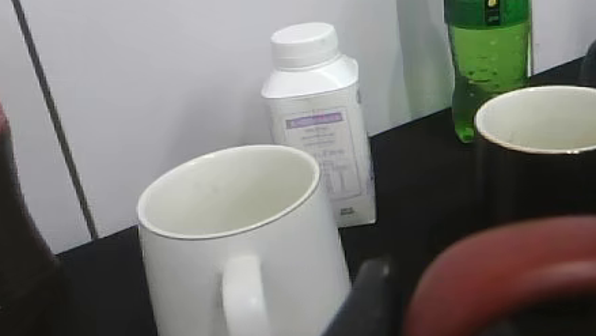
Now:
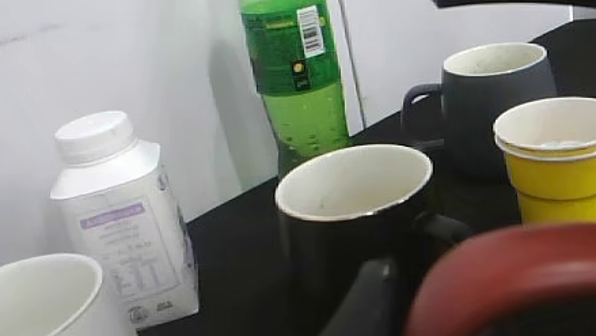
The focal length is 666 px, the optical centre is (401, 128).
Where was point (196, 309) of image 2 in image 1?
[373, 220]
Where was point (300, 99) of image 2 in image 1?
[489, 35]
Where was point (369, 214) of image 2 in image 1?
[571, 152]
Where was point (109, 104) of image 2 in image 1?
[309, 17]
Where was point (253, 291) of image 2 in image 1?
[426, 213]
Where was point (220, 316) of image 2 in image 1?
[400, 229]
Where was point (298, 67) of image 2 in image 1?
[492, 1]
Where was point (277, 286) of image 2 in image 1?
[450, 212]
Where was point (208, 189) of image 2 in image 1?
[382, 112]
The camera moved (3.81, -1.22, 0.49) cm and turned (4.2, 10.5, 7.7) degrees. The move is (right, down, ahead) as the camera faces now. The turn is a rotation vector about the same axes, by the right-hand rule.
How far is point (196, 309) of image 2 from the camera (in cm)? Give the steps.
In image 1: (373, 220)
Lens distortion: small
Without the rotation = (373, 220) rotated by (-4.2, -10.5, -7.7) degrees = (264, 285)
Shift in x = 264 - 196 = 68 px
Pixels from centre = 264 - 401 = -137 px
Depth = (focal length × move right - pixels from centre × move ahead) / shift = (666 × 3.81 - (-137) × 0.49) / 68 = (2537.46 - (-67.13)) / 68 = 2604.59 / 68 = 38.3 cm
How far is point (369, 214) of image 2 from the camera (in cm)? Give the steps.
In image 1: (571, 152)
Lens distortion: small
Without the rotation = (571, 152) rotated by (-4.2, -10.5, -7.7) degrees = (451, 185)
Shift in x = 451 - 369 = 82 px
Pixels from centre = 451 - 401 = 50 px
Depth = (focal length × move right - pixels from centre × move ahead) / shift = (666 × 3.81 - 50 × 0.49) / 82 = (2537.46 - 24.5) / 82 = 2512.96 / 82 = 30.6 cm
